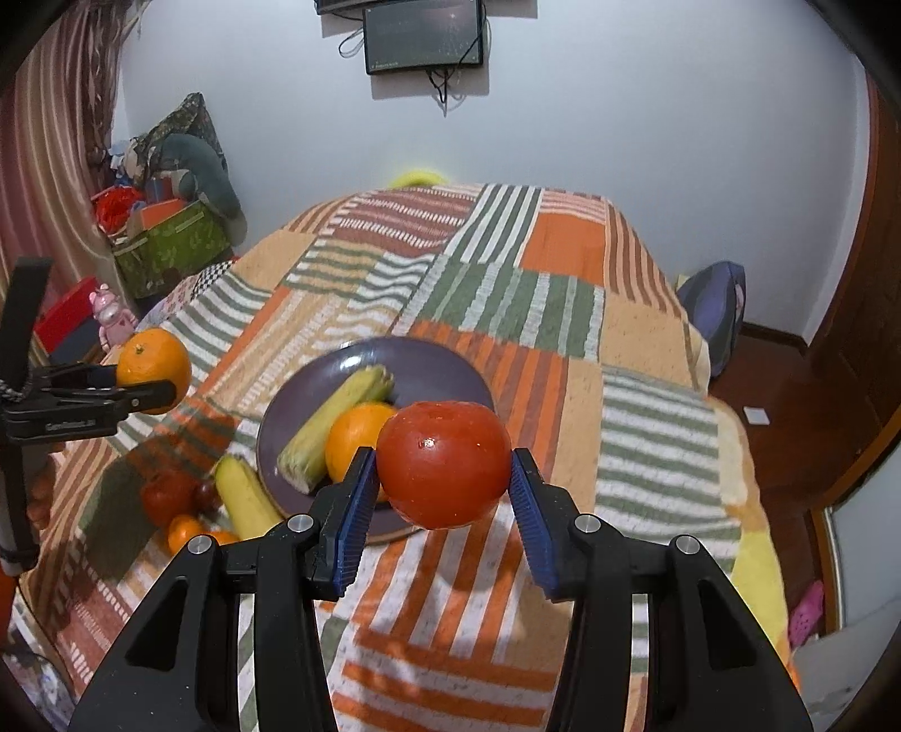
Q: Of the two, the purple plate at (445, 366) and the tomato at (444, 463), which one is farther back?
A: The purple plate
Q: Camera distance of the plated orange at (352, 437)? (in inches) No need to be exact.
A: 8 in
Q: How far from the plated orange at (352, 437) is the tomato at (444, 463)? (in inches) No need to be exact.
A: 5 in
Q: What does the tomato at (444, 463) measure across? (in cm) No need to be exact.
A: 4 cm
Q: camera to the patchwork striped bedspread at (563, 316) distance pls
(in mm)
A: 364 mm
